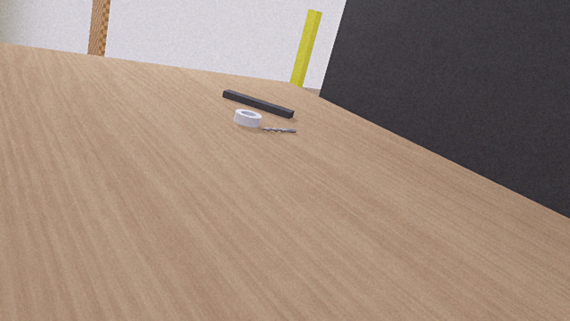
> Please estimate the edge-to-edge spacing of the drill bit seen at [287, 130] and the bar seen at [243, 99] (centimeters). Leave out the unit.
9.8
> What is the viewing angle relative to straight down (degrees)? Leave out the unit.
71
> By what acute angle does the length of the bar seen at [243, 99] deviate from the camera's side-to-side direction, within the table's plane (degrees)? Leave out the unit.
17
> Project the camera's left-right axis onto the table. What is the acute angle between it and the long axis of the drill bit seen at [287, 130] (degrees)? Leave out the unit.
34
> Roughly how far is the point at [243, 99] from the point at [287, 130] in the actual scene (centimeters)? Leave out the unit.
18.4
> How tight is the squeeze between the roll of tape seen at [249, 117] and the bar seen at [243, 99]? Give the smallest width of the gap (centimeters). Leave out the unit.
10.9
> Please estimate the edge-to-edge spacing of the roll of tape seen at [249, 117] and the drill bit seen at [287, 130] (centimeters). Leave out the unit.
1.6
